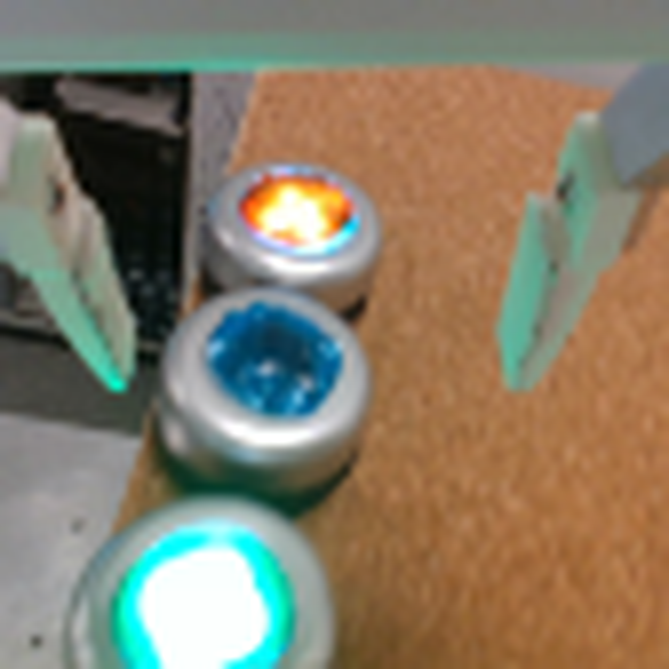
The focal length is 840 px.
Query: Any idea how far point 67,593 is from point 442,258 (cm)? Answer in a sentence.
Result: The vector from point 67,593 to point 442,258 has a length of 48.5 cm.
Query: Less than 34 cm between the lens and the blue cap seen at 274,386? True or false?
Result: true
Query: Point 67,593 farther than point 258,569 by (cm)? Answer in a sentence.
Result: Along the optical axis, point 67,593 is offset behind point 258,569 by 46.1 cm.
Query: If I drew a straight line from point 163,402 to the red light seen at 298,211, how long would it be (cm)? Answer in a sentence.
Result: The 3D distance between point 163,402 and the red light seen at 298,211 comes to 9.4 cm.
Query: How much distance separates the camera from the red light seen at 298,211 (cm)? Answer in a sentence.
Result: The depth of the red light seen at 298,211 is 31.0 cm.
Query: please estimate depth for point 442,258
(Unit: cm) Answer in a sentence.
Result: Along the camera's viewing axis, point 442,258 is 37.3 cm out.
